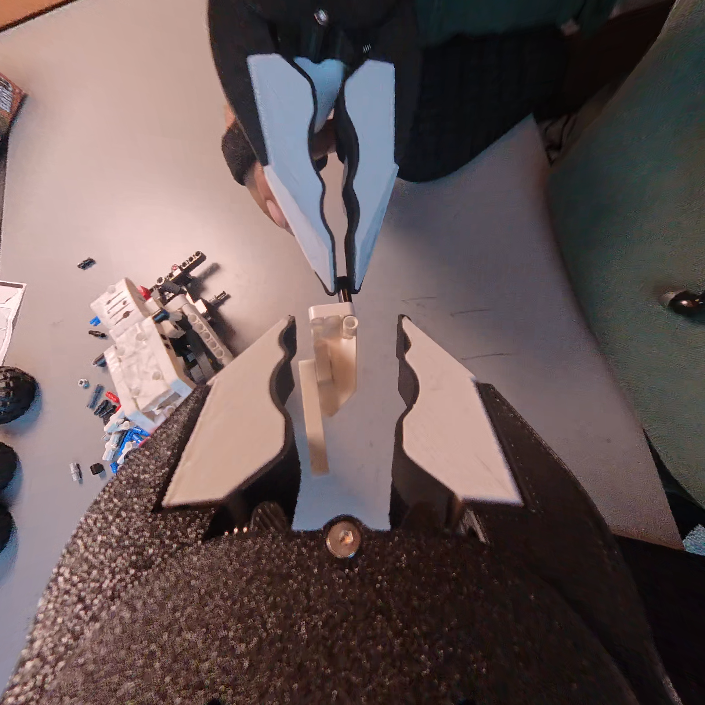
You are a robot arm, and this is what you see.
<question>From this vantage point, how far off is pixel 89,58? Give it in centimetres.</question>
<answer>37cm</answer>
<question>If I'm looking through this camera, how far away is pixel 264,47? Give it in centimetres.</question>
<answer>12cm</answer>
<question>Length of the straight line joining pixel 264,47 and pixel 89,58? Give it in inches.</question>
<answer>18in</answer>
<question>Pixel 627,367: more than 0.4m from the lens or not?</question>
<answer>no</answer>
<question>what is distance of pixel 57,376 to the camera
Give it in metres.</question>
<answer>0.30m</answer>
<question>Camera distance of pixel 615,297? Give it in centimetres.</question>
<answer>20cm</answer>
